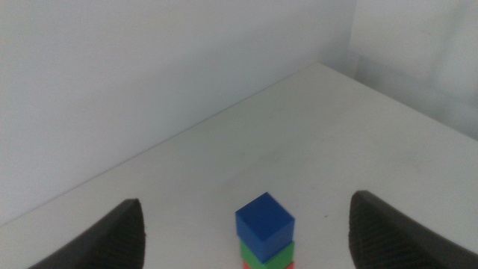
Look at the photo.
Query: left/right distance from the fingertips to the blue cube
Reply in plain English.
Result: The off-center distance of the blue cube from the gripper centerline is 2.5 cm to the right.
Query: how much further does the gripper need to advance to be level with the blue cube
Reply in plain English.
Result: Along the gripper's pointing direction, the blue cube lies ahead of the fingertips by 22.0 cm.
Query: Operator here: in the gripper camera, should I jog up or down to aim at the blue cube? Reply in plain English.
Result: For the fingers to point right at the blue cube, the wrist-cam view says move down.
